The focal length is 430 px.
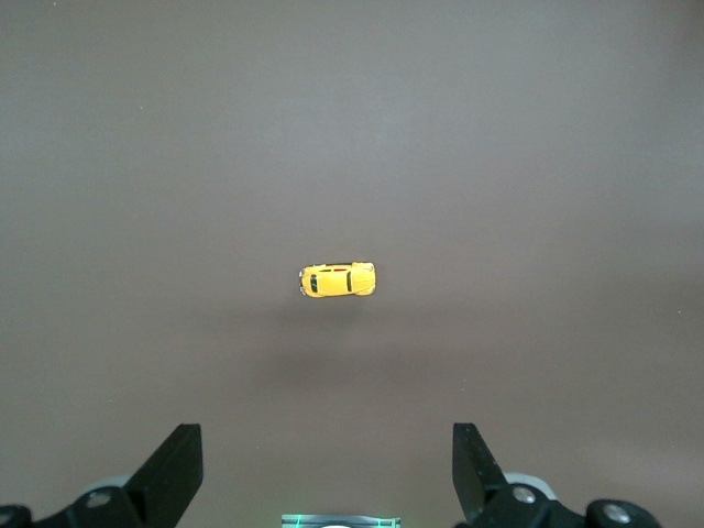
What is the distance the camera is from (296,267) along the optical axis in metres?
0.63

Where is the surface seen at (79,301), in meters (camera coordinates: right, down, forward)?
(-0.416, 0.050, 0.638)

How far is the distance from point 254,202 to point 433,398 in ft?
1.31

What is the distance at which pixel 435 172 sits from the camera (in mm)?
603

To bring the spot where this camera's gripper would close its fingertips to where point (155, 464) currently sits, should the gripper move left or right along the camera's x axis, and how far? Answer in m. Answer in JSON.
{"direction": "left", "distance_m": 0.046}

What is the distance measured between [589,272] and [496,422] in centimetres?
26.9

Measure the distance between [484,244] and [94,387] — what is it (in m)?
0.64

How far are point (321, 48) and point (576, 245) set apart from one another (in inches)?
17.97

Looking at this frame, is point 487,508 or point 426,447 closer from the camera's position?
point 487,508

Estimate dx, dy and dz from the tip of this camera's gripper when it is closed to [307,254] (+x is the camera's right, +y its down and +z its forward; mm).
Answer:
(-60, -83, 460)

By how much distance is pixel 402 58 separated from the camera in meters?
0.58

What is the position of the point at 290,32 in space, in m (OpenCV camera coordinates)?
(-0.087, -0.320, 0.573)

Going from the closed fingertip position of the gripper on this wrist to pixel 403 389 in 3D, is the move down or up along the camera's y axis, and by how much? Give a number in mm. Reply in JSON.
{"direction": "down", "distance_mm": 125}

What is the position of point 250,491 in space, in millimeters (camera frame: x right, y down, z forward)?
(-170, 361, 687)

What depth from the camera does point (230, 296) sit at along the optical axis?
635mm

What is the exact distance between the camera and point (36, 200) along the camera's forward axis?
613mm

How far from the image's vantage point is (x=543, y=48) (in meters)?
0.57

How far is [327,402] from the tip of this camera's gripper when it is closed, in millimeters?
519

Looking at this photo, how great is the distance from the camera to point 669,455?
0.67 meters

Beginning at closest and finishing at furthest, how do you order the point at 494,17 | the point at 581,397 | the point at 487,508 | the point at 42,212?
1. the point at 487,508
2. the point at 494,17
3. the point at 42,212
4. the point at 581,397

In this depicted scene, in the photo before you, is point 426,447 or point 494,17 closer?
point 494,17

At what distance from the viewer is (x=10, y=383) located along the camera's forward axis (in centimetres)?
65.9

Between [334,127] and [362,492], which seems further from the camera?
[362,492]

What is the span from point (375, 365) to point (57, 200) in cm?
52.6

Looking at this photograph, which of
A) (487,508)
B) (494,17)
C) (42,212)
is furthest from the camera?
(42,212)

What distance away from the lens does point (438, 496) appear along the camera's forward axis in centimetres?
68.5

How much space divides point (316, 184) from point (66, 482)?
0.63m
